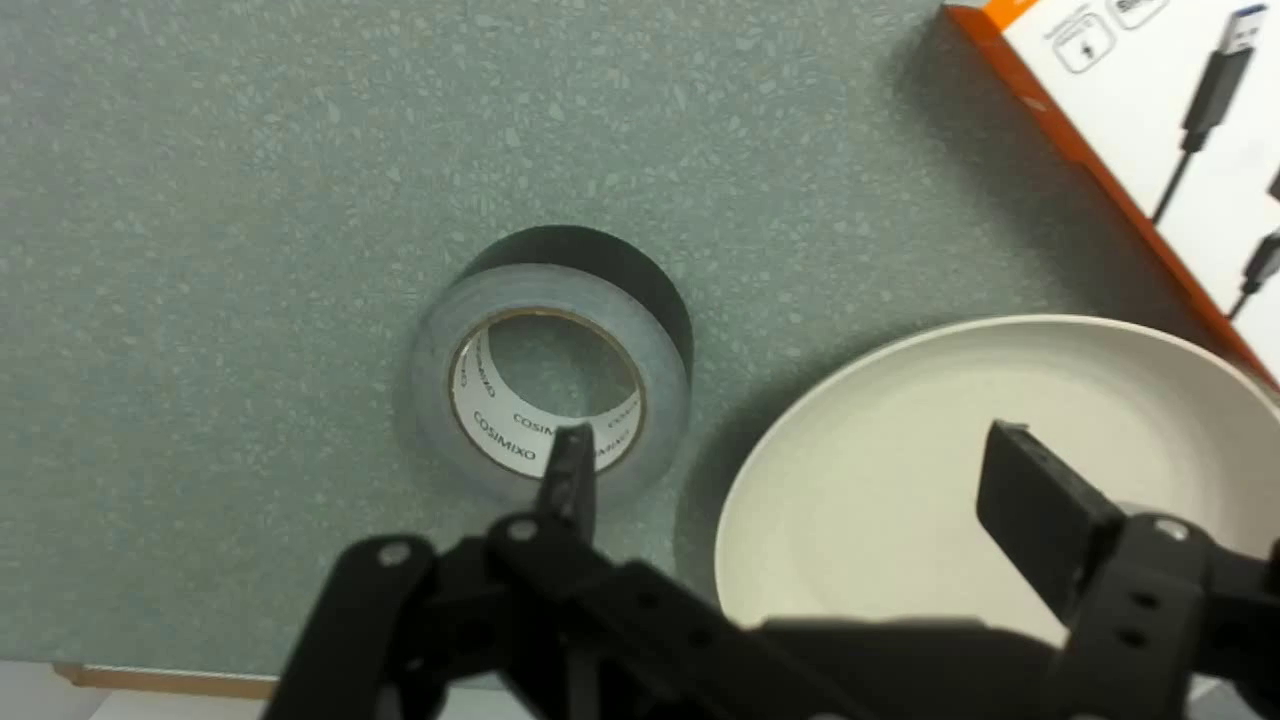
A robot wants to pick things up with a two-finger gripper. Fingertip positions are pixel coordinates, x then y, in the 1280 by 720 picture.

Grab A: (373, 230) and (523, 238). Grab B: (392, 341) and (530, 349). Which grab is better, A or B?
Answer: B

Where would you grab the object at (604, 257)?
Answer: [[415, 300], [509, 341]]

